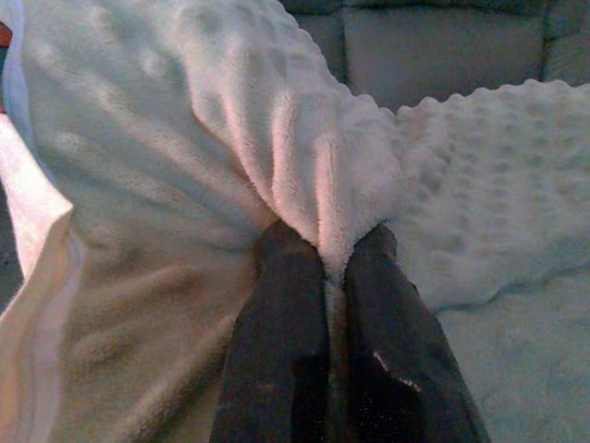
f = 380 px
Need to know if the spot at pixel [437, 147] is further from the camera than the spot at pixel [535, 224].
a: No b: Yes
b: Yes
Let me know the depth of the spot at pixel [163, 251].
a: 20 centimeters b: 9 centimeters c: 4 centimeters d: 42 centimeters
b: 9 centimeters
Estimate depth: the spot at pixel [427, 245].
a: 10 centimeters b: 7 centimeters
a: 10 centimeters
